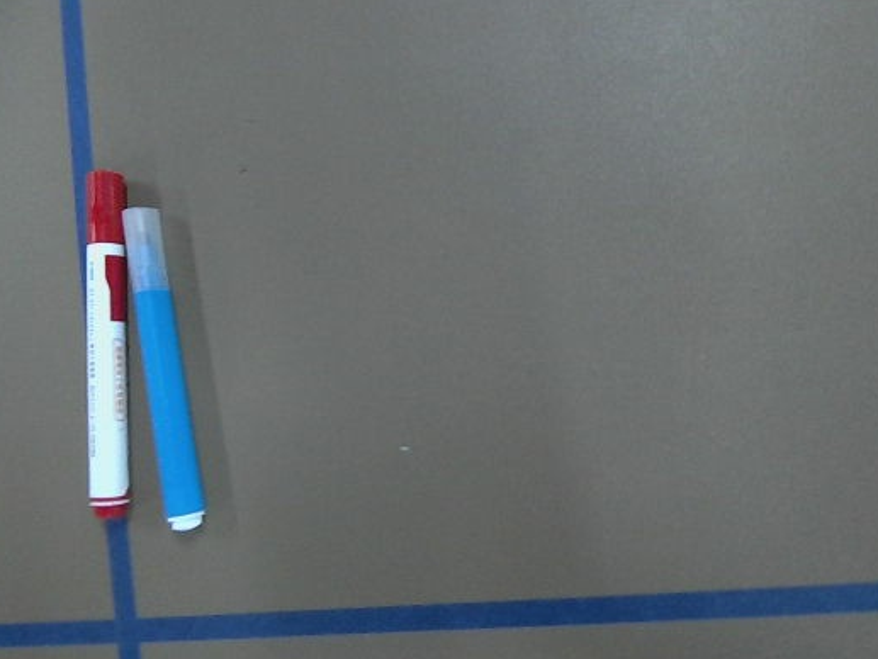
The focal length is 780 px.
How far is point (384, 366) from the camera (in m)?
0.310
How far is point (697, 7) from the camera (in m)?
0.294
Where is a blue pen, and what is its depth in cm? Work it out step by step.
Location: (160, 350)
Endpoints: (137, 207), (188, 529)
Apparent size = √((188 − 137)² + (529 − 207)²) = 326 px
Real size ≈ 13.3 cm
Depth = focal length × real size / apparent size = 780 × 13.3 / 326 = 31.8 cm
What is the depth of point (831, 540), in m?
0.271
